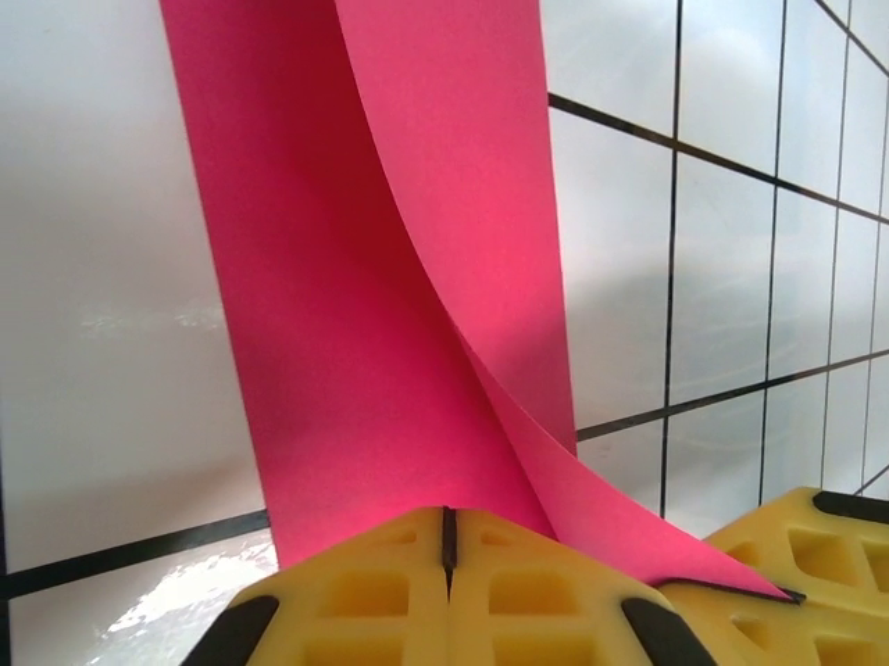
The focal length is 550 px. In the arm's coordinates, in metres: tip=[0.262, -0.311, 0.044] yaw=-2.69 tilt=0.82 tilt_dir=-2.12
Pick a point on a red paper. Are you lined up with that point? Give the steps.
Red paper: at (396, 325)
Where the gripper would land if lowered vertically: (345, 487)
Error right in the picture ~ 0.013 m
Error up in the picture ~ 0.035 m
Picture right, in the arm's axes = (cos(yaw), sin(yaw)) = (cos(-2.69), sin(-2.69)) = (-0.900, -0.436)
Picture up, in the arm's axes = (-sin(yaw), cos(yaw)) = (0.436, -0.900)
Move = error right * picture right + error up * picture up = 0.013 * (-0.900, -0.436) + 0.035 * (0.436, -0.900) = (0.004, -0.037) m
New position = tip + move = (0.262, -0.311) + (0.004, -0.037) = (0.266, -0.348) m
Length of the move = sqrt(0.004**2 + (-0.037)**2) = 0.037 m
Lined up (within 0.02 m)? 0.037 >= 0.02, so no
